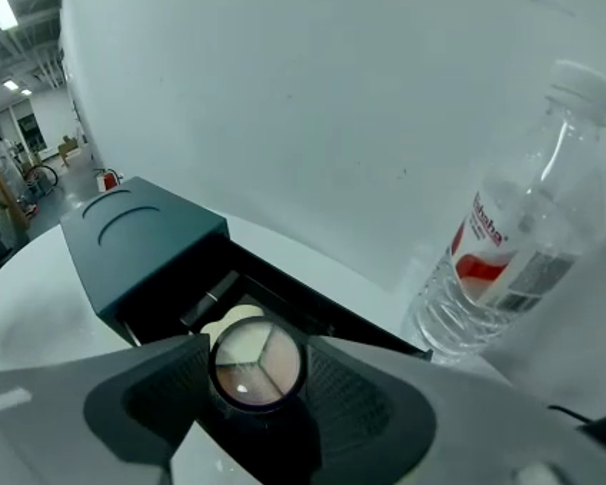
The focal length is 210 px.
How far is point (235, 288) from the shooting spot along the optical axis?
20.8 cm

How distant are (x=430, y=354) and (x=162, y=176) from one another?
704 mm

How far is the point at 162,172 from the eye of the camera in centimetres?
52.1

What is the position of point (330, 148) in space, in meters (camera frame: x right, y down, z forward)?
(0.028, -0.086, 0.190)

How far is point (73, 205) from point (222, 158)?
308.0 centimetres

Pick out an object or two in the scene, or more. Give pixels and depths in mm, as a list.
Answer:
- round compact [256,362]: 94 mm

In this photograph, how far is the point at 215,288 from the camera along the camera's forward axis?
0.20 metres

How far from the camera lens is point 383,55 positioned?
12.1 centimetres

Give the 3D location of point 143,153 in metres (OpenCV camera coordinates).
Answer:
(-0.521, -0.300, 0.561)

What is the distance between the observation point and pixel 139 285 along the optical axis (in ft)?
0.47

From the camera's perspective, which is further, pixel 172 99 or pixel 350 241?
pixel 172 99

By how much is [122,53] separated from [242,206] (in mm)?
576

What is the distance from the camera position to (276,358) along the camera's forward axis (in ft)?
0.32

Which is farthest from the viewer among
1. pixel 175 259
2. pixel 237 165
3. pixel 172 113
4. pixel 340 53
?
pixel 172 113

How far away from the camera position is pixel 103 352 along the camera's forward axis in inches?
5.88

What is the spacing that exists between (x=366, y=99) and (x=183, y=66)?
0.29 metres

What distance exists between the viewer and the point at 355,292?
0.24 meters

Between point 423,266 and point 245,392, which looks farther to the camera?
point 423,266
